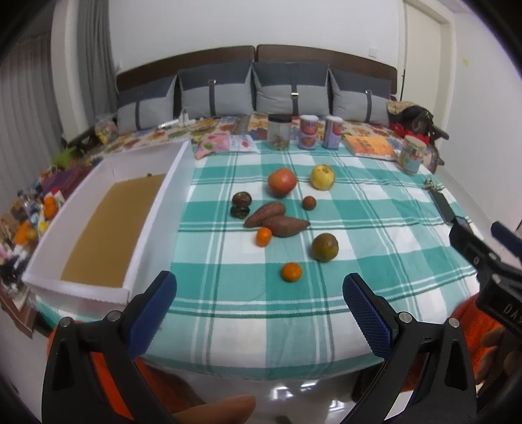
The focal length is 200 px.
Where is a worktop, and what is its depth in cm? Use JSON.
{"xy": [375, 248], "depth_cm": 35.0}
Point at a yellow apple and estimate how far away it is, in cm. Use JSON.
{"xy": [322, 176], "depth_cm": 47.0}
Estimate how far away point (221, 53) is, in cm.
116.2
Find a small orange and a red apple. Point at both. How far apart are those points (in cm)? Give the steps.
Small orange: pixel (291, 272), depth ≈ 30.1 cm
Red apple: pixel (282, 181), depth ≈ 43.7 cm
Gap across the image ≈ 16.2 cm
Depth gap = 43.7 − 30.1 = 13.6 cm
Total distance = √(gap across the image² + depth gap²) = √(16.2² + 13.6²) = 21.2 cm
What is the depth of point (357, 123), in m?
1.276
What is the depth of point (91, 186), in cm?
43.1
